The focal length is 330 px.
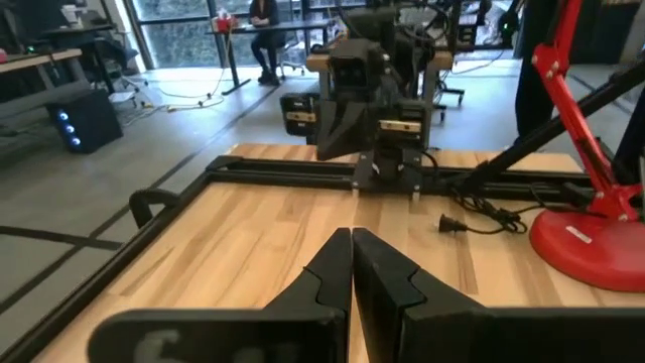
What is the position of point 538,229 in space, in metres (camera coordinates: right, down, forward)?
(0.300, 0.063, 0.453)

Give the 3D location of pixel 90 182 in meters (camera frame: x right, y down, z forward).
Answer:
(-1.905, -0.022, 2.629)

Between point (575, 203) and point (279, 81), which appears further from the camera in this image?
point (279, 81)

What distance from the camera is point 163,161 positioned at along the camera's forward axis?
282.0 centimetres

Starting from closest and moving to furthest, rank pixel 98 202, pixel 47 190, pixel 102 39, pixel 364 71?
1. pixel 364 71
2. pixel 98 202
3. pixel 47 190
4. pixel 102 39

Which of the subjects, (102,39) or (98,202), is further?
(102,39)

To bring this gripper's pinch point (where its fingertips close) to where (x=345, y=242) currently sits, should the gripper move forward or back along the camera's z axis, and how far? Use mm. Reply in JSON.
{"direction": "back", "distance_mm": 18}

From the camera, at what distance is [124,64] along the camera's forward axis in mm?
4488

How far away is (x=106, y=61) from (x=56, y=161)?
191.4 cm

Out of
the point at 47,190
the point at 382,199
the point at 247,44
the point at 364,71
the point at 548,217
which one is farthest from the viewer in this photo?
the point at 247,44

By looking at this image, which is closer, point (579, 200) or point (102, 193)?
point (579, 200)

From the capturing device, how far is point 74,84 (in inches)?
128.83

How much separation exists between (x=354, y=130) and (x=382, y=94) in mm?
67

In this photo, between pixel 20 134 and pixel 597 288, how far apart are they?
16.494 feet

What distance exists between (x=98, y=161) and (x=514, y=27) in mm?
3352

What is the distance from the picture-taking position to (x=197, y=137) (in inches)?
127.66

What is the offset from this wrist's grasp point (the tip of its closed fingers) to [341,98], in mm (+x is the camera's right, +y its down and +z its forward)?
(10, -121, 277)

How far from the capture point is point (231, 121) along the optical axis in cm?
352.7

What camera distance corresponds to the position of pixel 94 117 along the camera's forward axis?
318.9 centimetres

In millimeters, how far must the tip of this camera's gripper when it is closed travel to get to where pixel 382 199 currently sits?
485

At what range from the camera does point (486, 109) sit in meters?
3.141

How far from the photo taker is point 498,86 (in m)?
3.719

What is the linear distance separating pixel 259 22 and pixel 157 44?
6.678ft

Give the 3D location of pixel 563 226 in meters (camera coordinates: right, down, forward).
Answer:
(0.330, 0.057, 0.445)

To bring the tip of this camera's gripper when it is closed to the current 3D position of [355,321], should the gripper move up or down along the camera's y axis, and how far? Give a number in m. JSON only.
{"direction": "down", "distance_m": 0.139}

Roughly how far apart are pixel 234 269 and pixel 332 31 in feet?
13.002

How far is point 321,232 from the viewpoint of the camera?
52.1 centimetres
